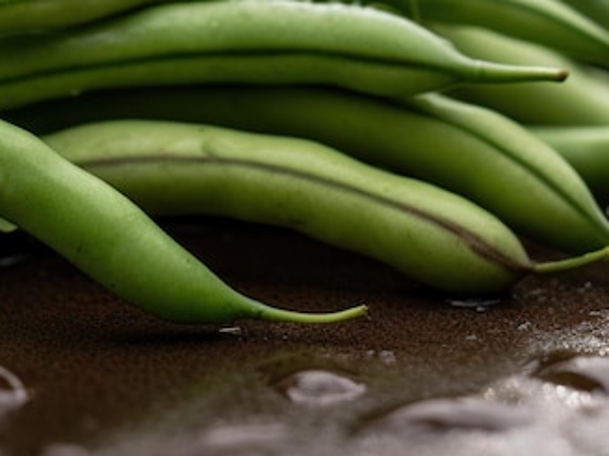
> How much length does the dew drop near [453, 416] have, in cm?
1.7 cm
